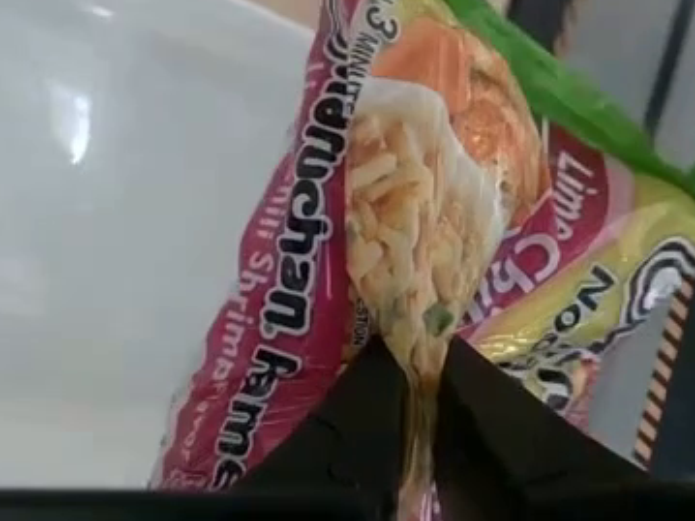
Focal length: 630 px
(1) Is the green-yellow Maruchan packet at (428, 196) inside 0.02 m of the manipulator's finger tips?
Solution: No
